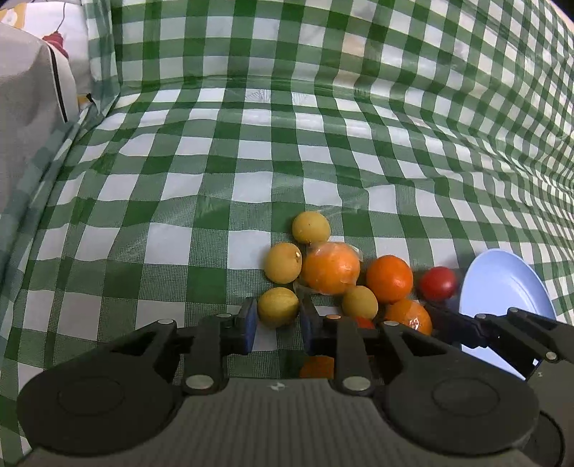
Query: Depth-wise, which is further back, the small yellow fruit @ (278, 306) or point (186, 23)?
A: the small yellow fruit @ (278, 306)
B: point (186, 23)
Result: B
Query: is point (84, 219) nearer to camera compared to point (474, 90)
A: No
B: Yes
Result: B
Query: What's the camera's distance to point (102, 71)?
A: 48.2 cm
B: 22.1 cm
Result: B
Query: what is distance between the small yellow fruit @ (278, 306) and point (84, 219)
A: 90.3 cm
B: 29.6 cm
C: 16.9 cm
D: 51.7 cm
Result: C
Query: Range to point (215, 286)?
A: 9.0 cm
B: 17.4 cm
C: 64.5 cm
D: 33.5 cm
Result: B
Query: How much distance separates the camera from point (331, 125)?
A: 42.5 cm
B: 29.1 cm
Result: B
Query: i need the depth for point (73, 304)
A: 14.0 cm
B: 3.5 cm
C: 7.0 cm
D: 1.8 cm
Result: A
